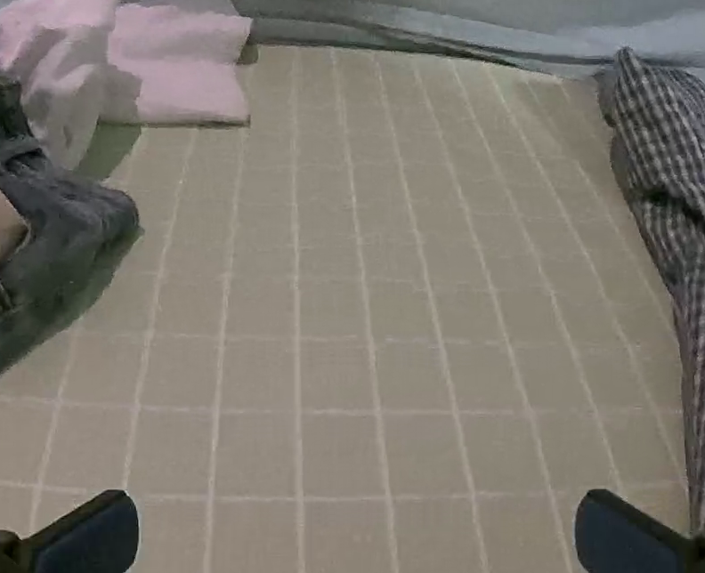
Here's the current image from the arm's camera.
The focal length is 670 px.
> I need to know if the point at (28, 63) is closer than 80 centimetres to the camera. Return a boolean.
True
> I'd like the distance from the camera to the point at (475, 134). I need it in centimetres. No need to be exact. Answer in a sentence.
In this image, the depth of the point at (475, 134) is roughly 52 centimetres.
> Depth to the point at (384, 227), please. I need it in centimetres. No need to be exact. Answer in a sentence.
The distance between the lens and the point at (384, 227) is 41 centimetres.
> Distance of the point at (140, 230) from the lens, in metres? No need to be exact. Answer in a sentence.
Relative to the camera, the point at (140, 230) sits at a depth of 0.39 metres.
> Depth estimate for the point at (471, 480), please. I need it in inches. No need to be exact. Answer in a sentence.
Relative to the camera, the point at (471, 480) sits at a depth of 11 inches.
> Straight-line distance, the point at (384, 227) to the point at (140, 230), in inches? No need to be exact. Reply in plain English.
Straight-line distance, the point at (384, 227) to the point at (140, 230): 6 inches.
